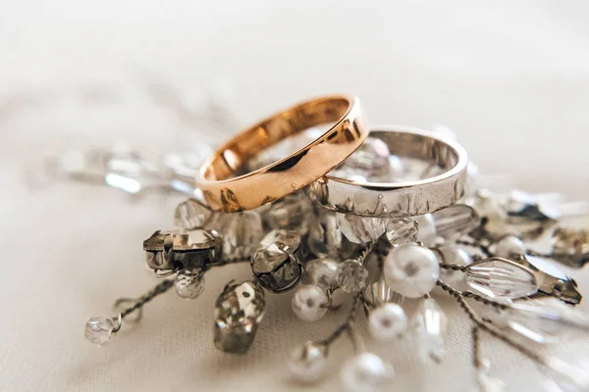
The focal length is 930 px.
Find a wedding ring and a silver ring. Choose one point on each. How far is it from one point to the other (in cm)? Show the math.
Wedding ring: at (285, 168), depth ≈ 11.3 cm
Silver ring: at (400, 190), depth ≈ 10.9 cm
Offset across the image ≈ 1.4 cm
Depth offset = 11.3 − 10.9 = 0.4 cm
Total distance = √(offset across the image² + depth offset²) = √(1.4² + 0.4²) = 1.5 cm
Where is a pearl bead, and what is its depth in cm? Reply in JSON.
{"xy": [411, 269], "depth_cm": 10.3}
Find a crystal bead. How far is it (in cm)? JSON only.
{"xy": [501, 278], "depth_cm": 10.5}
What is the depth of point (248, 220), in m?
0.119
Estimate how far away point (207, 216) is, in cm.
12.2
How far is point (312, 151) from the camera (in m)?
0.113
